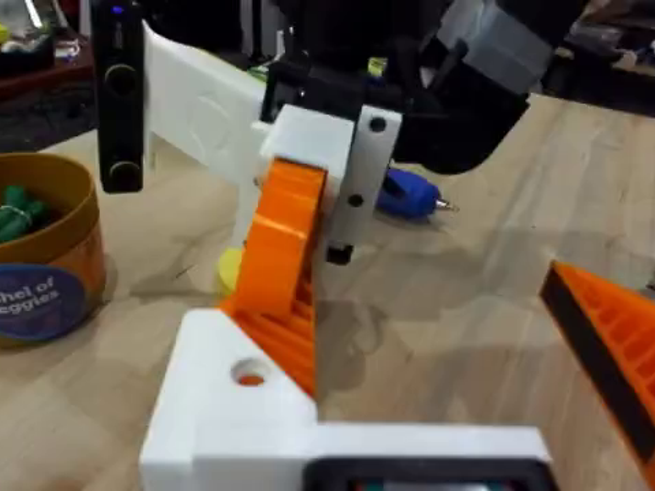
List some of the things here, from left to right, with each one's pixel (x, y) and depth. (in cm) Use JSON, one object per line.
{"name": "yellow round object", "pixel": [228, 265], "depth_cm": 43.3}
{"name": "blue pen", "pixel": [415, 197], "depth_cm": 51.0}

